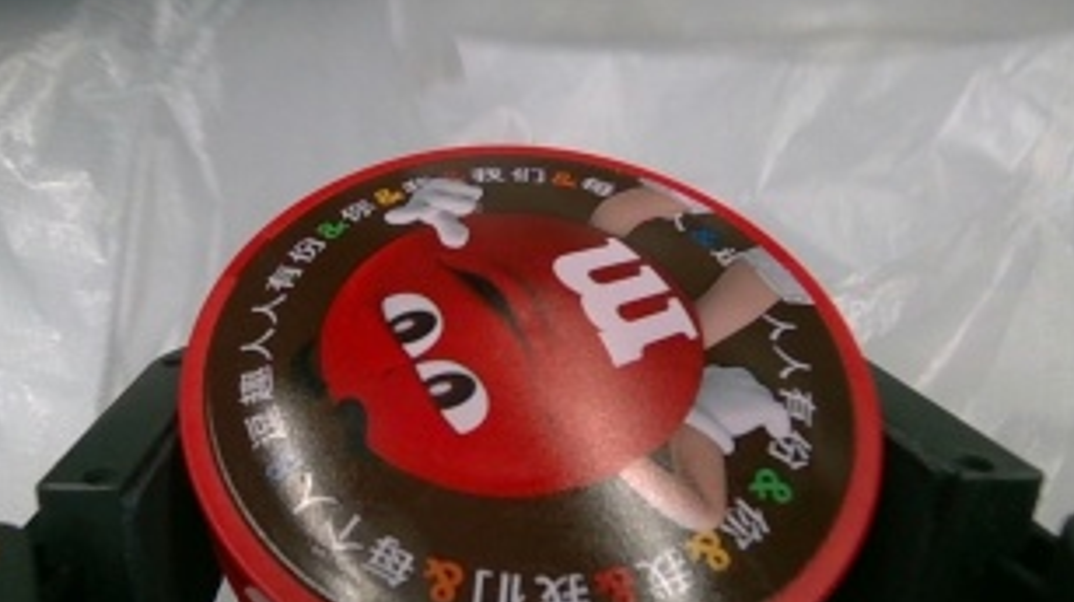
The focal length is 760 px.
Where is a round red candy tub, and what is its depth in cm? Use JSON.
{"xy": [533, 435], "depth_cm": 6.8}
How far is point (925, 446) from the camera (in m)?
0.071
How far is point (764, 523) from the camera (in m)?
0.065
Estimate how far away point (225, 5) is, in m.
0.275
